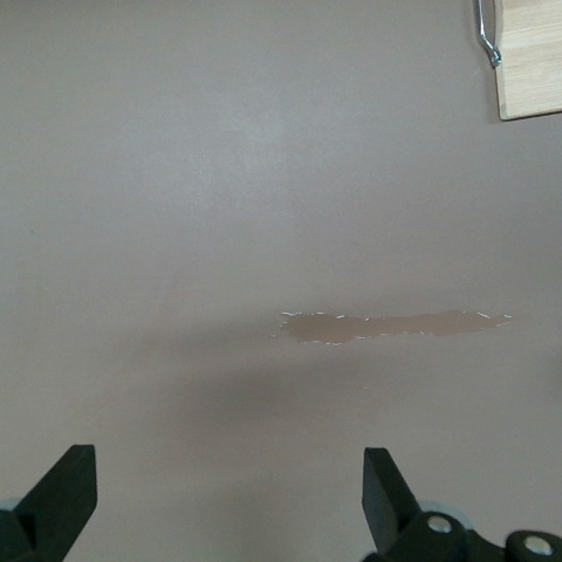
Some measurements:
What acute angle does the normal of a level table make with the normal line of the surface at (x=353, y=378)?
~0°.
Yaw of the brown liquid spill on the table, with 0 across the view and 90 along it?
~0°.
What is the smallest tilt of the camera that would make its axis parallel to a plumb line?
~8°.
